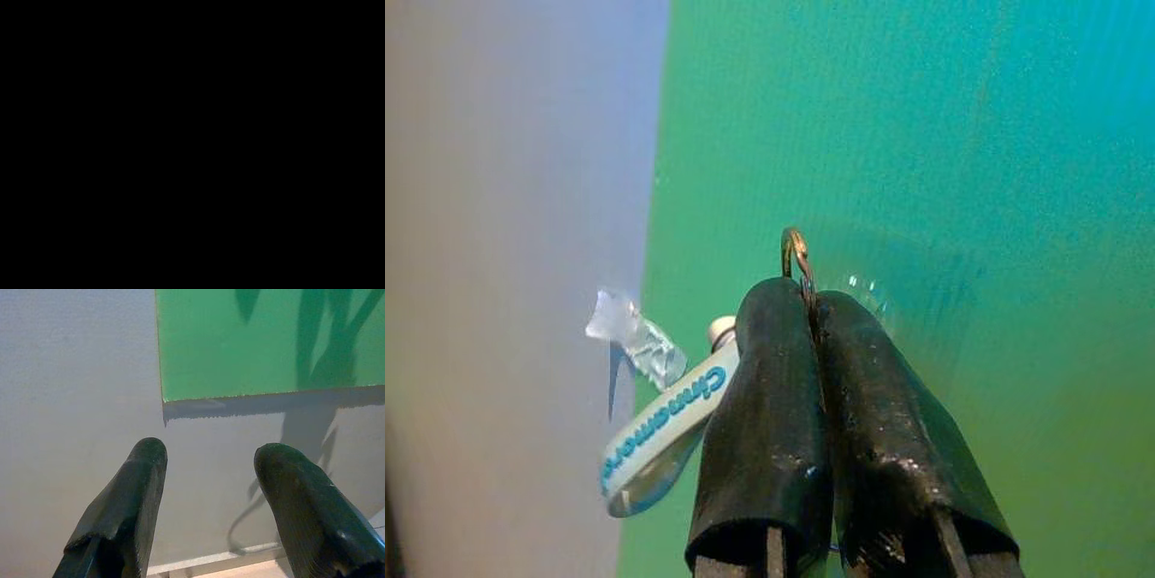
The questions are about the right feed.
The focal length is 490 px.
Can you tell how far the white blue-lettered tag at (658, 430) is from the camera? 0.097 m
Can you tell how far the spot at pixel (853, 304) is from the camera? 0.097 m
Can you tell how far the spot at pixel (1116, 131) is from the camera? 0.091 m
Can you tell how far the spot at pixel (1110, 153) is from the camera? 0.092 m
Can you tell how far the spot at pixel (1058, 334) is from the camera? 0.101 m
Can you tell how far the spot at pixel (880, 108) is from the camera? 0.122 m
